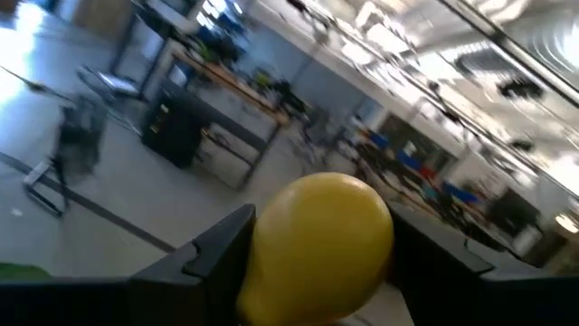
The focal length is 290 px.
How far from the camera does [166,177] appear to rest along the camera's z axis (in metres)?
2.520

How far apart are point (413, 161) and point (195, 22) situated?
3511 mm

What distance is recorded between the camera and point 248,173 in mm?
3233

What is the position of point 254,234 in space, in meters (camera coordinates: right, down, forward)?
(-0.012, 0.021, 0.087)

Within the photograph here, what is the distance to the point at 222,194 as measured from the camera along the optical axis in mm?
2862

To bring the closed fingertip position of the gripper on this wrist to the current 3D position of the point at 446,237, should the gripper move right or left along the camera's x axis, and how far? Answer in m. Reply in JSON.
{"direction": "right", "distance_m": 0.028}

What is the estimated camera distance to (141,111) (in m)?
3.318

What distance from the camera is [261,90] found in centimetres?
327.4

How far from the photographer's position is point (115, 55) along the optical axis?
331.2 cm

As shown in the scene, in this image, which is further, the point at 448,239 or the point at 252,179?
the point at 252,179

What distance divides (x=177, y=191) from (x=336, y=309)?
8.466 ft

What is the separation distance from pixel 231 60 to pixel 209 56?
335mm

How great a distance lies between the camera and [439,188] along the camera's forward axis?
426.4cm

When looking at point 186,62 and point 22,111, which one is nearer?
point 22,111

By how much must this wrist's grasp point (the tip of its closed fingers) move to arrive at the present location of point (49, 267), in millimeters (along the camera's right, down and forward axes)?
(-1096, 445, 1164)

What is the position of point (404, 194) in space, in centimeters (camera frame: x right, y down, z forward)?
(142.0, 41.1, 378.0)

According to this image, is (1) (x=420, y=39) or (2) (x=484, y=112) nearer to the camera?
(1) (x=420, y=39)

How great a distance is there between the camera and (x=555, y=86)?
2.357 metres

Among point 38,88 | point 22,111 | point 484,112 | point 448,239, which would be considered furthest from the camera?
point 484,112

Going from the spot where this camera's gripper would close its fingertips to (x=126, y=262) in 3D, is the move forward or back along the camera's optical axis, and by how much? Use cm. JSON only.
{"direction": "forward", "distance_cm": 142.7}

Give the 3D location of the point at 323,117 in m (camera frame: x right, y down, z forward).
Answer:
(0.425, -0.680, 4.410)

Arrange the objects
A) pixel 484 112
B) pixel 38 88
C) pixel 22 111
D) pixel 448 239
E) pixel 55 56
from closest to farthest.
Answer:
pixel 448 239
pixel 22 111
pixel 38 88
pixel 55 56
pixel 484 112

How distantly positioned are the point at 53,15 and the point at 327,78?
165.38 inches

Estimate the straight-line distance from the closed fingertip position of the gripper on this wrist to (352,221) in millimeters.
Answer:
29

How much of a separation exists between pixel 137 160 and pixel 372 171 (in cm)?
269.4

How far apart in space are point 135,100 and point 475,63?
390.6cm

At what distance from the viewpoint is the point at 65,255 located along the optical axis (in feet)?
4.488
